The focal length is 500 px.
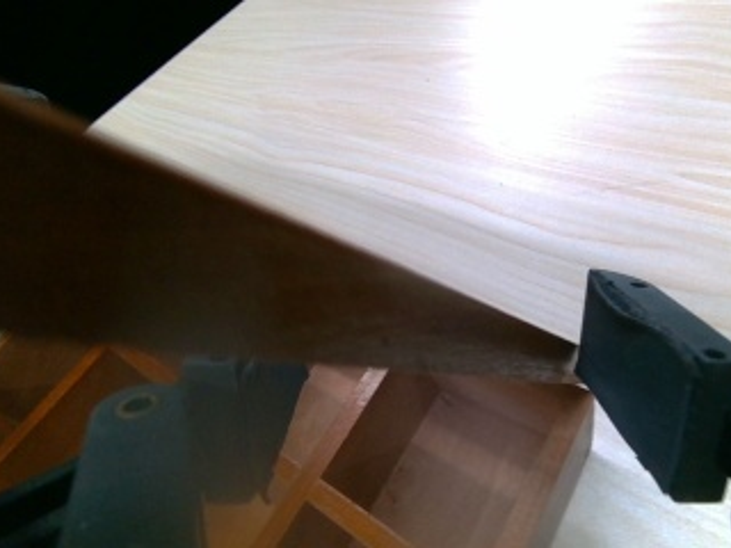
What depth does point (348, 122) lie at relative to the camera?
36.4cm

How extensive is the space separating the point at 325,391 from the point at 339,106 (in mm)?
234

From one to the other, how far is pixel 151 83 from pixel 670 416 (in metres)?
0.572

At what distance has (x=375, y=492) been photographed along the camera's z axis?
0.198 m

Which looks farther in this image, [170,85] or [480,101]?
[170,85]

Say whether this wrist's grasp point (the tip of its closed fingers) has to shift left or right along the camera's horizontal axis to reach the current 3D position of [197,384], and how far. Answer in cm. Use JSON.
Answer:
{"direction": "left", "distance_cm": 4.1}

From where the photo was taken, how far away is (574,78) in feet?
1.012

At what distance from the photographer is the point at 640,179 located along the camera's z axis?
245 mm

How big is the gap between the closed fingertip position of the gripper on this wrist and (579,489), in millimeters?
117

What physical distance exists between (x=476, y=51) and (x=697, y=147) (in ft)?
0.592

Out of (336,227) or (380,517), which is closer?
(380,517)

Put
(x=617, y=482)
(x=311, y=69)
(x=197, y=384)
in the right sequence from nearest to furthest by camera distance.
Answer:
(x=197, y=384) < (x=617, y=482) < (x=311, y=69)

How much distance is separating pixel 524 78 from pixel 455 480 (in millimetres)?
261

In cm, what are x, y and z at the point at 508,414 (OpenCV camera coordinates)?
(5.8, 5.7, 19.9)

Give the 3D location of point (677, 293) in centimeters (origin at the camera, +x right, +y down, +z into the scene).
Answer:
(13.4, 0.8, 20.3)

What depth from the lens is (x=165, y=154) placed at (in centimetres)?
42.5

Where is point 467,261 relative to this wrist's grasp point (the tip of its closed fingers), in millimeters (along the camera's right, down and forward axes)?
(35, -13, 140)

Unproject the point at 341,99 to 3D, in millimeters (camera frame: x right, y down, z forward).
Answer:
(-18, -135, 386)

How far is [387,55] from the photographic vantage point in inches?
15.88

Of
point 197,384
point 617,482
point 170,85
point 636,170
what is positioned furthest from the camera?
point 170,85

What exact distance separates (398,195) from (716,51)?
208mm

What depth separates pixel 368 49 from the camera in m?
0.420

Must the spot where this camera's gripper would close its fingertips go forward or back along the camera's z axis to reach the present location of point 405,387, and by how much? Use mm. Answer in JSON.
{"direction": "forward", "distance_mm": 87}

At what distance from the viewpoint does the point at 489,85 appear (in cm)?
33.4

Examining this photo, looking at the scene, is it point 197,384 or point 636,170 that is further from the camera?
point 636,170

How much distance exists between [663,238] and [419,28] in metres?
0.286

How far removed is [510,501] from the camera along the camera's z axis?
7.09 inches
